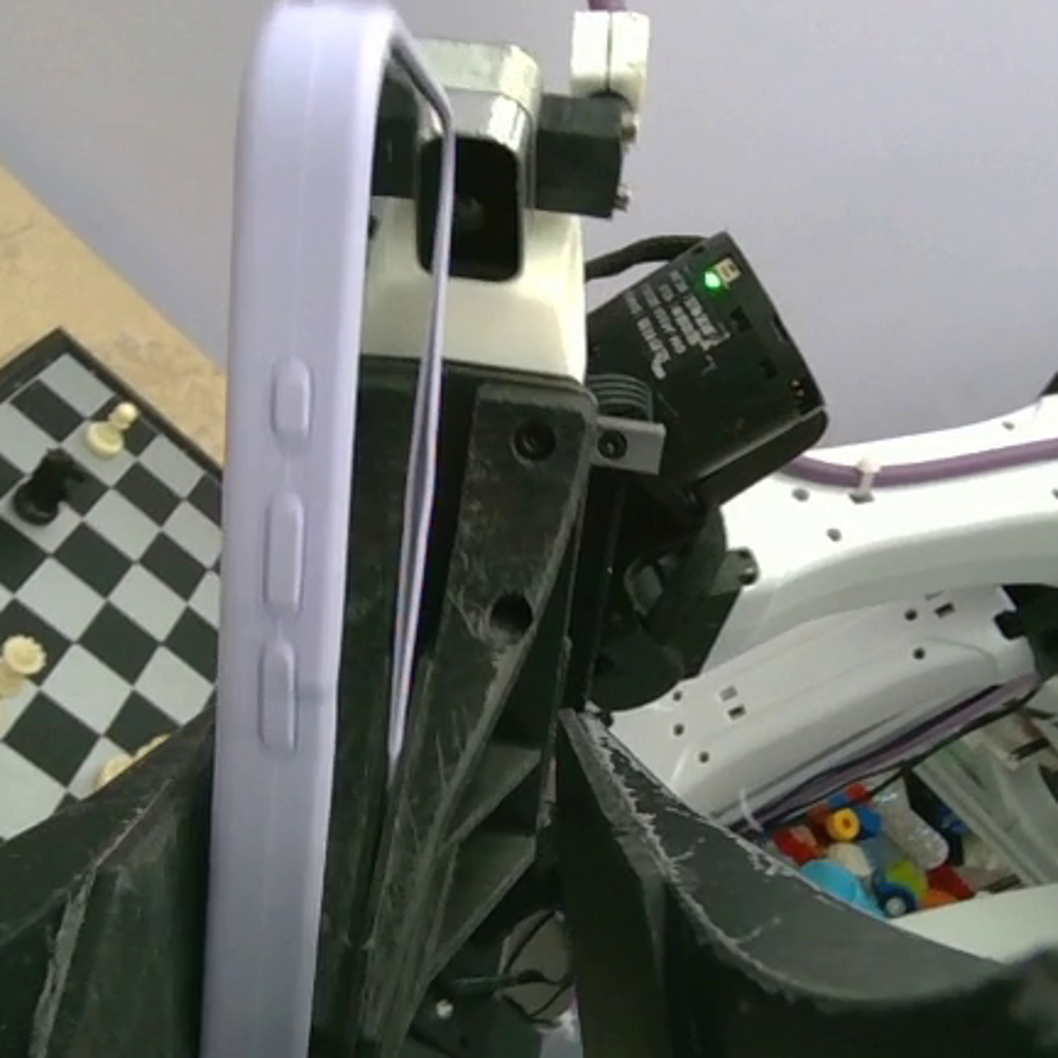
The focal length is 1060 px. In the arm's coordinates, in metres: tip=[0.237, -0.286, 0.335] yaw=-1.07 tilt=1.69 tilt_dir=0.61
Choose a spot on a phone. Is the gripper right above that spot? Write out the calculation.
Phone: pixel (336, 45)
Going straight down, the gripper lands: left of the picture
Offset right in the picture ~ -0.060 m, ignoring height (the point only appears right of the landing spot because of the viewpoint)
Offset up in the picture ~ 0.003 m
Picture right, in the arm's axes = (cos(yaw), sin(yaw)) = (cos(-1.07), sin(-1.07)) = (0.480, -0.877)
Picture up, in the arm's axes = (-sin(yaw), cos(yaw)) = (0.877, 0.480)
Move = offset right * picture right + offset up * picture up = -0.060 * (0.480, -0.877) + 0.003 * (0.877, 0.480) = (-0.026, 0.054) m
Target = tip + move = (0.237, -0.286) + (-0.026, 0.054) = (0.211, -0.232) m
Length of the move = sqrt((-0.026)**2 + 0.054**2) = 0.060 m
Lined up (within 0.02 m)? 0.060 >= 0.02, so no
